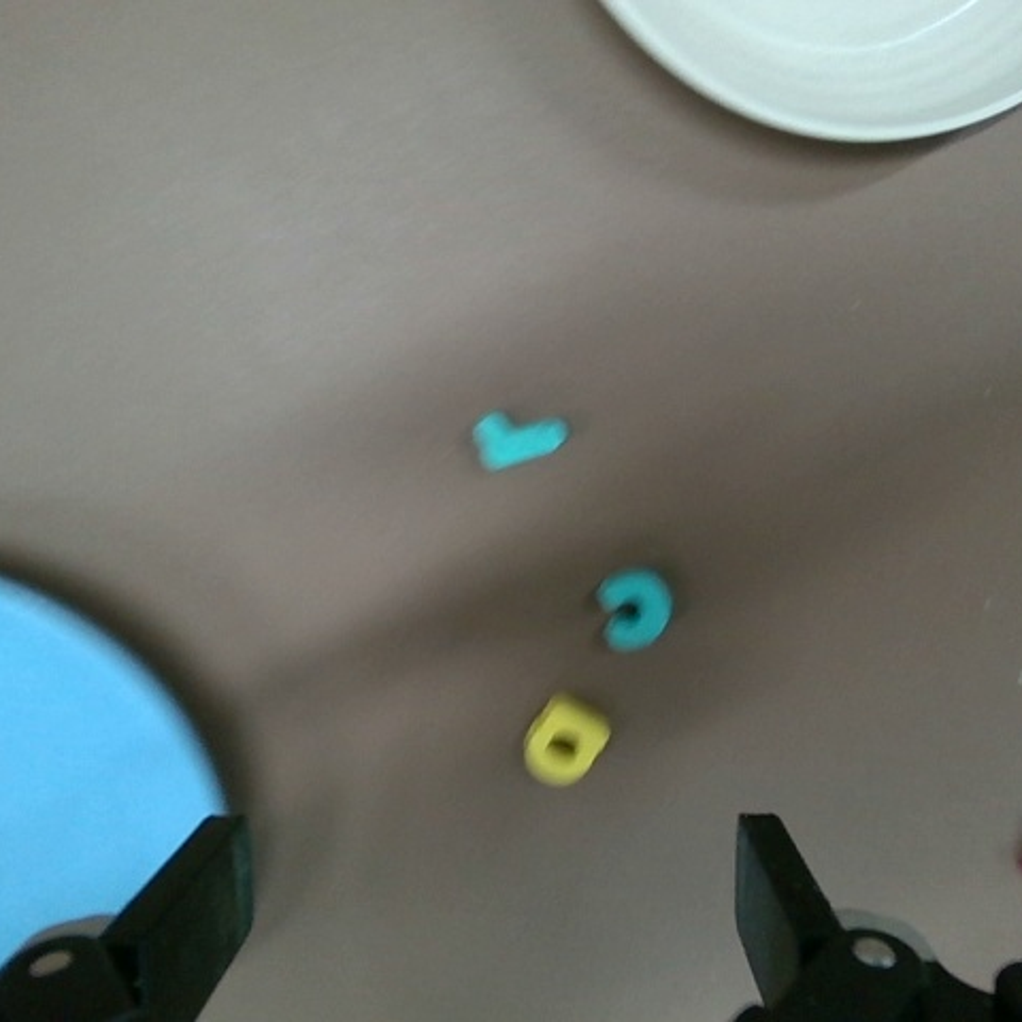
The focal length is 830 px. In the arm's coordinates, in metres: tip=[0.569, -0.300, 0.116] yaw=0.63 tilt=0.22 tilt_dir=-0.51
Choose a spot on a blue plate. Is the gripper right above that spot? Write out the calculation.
Blue plate: pixel (37, 776)
Spot straight below the gripper: (481, 600)
Gap right in the picture ≈ -0.151 m
Gap up in the picture ≈ -0.049 m
Picture right, in the arm's axes = (cos(yaw), sin(yaw)) = (cos(0.63), sin(0.63)) = (0.808, 0.589)
Picture up, in the arm's axes = (-sin(yaw), cos(yaw)) = (-0.589, 0.808)
Move = gap right × picture right + gap up × picture up = -0.151 × (0.808, 0.589) + (-0.049) × (-0.589, 0.808) = (-0.093, -0.129) m
Target = tip + move = (0.569, -0.300) + (-0.093, -0.129) = (0.476, -0.429) m
Length of the move = √((-0.093)² + (-0.129)²) = 0.159 m
Lined up (within 0.02 m)? 0.159 ≥ 0.02, so no
